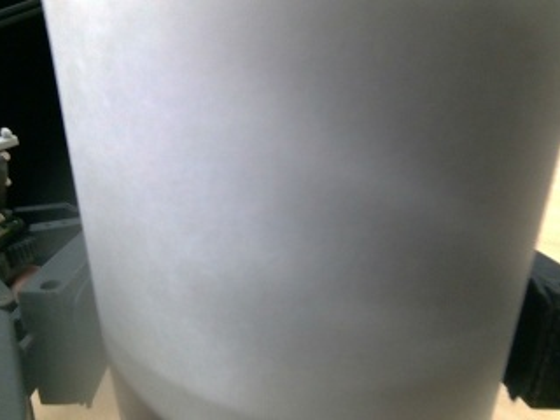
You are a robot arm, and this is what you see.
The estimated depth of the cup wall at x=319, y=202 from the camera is 4.4 centimeters.
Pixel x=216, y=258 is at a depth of 4.8 centimeters.
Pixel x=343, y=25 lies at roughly 3.8 centimeters from the camera.
